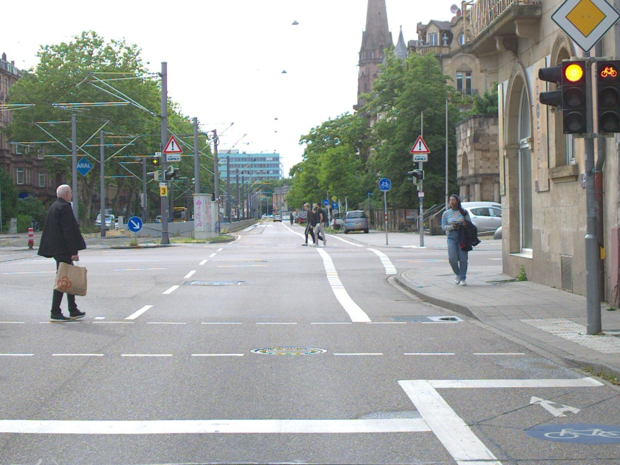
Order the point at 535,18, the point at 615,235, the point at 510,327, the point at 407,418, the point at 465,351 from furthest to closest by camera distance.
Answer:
the point at 535,18, the point at 615,235, the point at 510,327, the point at 465,351, the point at 407,418

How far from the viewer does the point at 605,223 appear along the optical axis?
752 inches

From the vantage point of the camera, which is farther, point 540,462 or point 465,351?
point 465,351

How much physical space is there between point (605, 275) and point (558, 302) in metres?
0.78

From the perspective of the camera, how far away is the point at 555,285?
22.5m

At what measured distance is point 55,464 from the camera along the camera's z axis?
7706 millimetres

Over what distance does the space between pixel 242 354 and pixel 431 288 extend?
482 inches

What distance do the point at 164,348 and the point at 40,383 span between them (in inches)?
116

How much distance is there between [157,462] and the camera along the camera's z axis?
7773 mm

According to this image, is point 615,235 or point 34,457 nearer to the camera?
point 34,457

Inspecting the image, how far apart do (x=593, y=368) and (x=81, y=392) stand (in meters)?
4.61

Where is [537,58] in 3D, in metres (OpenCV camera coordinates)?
(4.08, -3.10, 23.88)

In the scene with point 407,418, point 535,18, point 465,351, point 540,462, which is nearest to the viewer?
point 540,462

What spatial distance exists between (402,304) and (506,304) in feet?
9.92

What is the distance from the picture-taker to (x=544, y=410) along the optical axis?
9635mm

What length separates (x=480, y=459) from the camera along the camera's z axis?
7876mm

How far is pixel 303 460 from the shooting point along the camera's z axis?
7823 millimetres

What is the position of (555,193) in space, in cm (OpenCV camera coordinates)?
(416, -66, 2260)

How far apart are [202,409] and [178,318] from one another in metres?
8.47

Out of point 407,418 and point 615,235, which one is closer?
point 407,418

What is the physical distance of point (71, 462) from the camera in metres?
7.75

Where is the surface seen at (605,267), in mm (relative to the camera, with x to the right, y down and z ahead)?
(4237, 493, 19128)

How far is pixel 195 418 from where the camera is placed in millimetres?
9273
